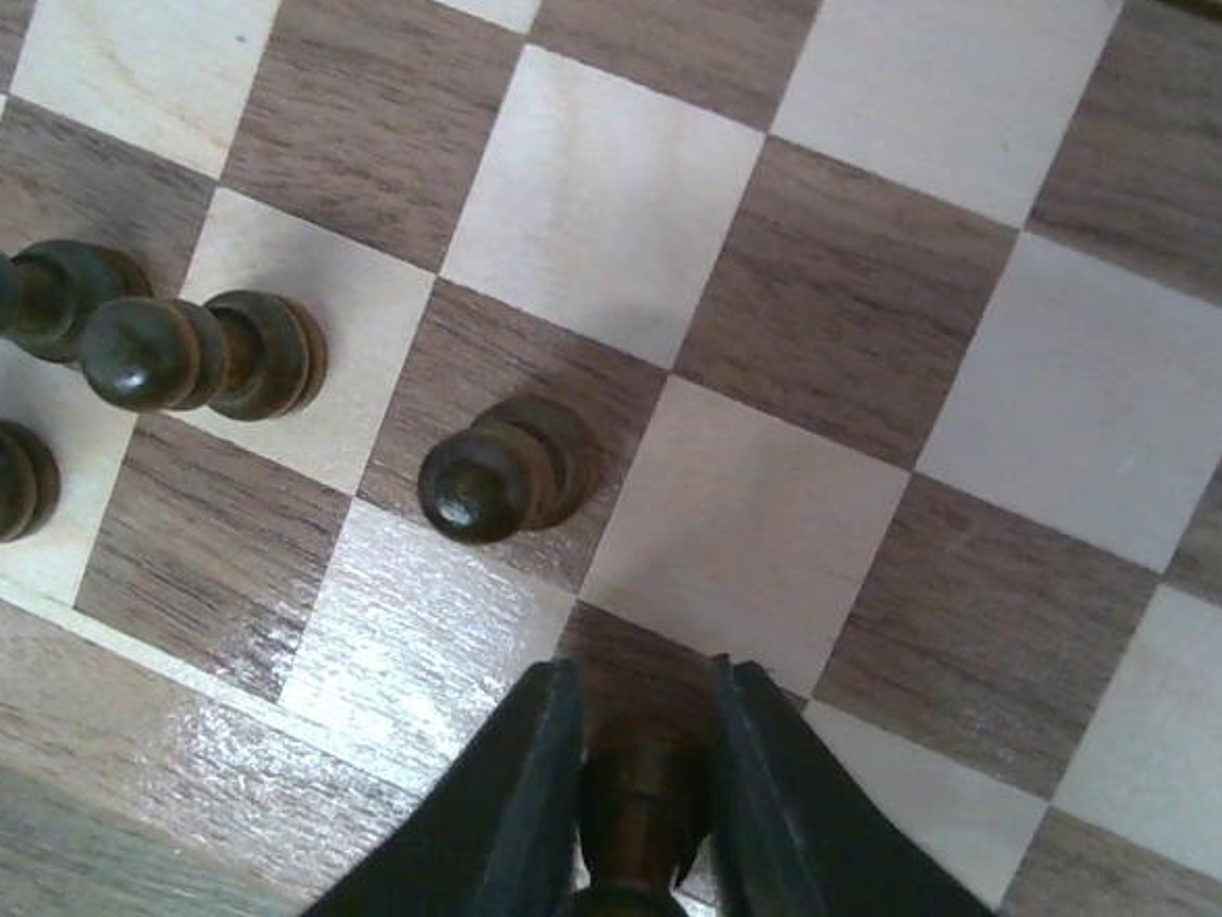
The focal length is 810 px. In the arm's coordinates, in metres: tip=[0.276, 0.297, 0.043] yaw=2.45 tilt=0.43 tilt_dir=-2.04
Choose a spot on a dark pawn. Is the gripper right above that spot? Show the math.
Dark pawn: pixel (516, 470)
Going straight down, the gripper lands at: (644, 706)
Gap right in the image ~ -0.009 m
Gap up in the image ~ 0.030 m
Image right, in the arm's axes = (cos(yaw), sin(yaw)) = (cos(2.45), sin(2.45)) = (-0.770, 0.638)
Image up, in the arm's axes = (-sin(yaw), cos(yaw)) = (-0.638, -0.770)
Move = gap right * image right + gap up * image up = -0.009 * (-0.770, 0.638) + 0.030 * (-0.638, -0.770) = (-0.012, -0.029) m
New position = tip + move = (0.276, 0.297) + (-0.012, -0.029) = (0.264, 0.268) m
Length of the move = sqrt((-0.012)**2 + (-0.029)**2) = 0.031 m
Lined up (within 0.02 m)? 0.031 >= 0.02, so no
